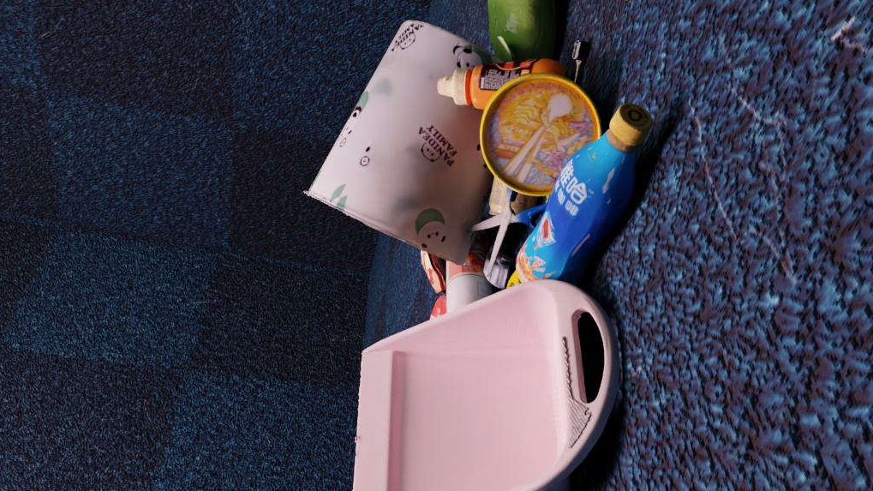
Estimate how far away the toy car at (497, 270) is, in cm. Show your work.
Edge pixels: (502, 251), (502, 289)
Physical size ~ 5.1 cm
Size in pixels = 289 - 251 = 38 px
Focal length ~ 790 px
Depth = focal length * physical size / size in pixels = 790 * 5.1 / 38 = 106.0 cm
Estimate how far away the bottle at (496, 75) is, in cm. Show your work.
Edge pixels: (437, 91), (565, 73)
Physical size ~ 14.7 cm
Size in pixels = sqrt((565 - 437)**2 + (91 - 73)**2) = 129 px
Depth = focal length * physical size / size in pixels = 790 * 14.7 / 129 = 90.0 cm
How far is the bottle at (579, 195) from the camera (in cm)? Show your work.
Edge pixels: (637, 104), (546, 279)
Physical size ~ 17.2 cm
Size in pixels = sqrt((637 - 546)**2 + (279 - 104)**2) = 197 px
Depth = focal length * physical size / size in pixels = 790 * 17.2 / 197 = 69.0 cm
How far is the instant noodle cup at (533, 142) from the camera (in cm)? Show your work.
Edge pixels: (574, 83), (493, 175)
Physical size ~ 12.6 cm
Size in pixels = sqrt((574 - 493)**2 + (175 - 83)**2) = 123 px
Depth = focal length * physical size / size in pixels = 790 * 12.6 / 123 = 80.9 cm
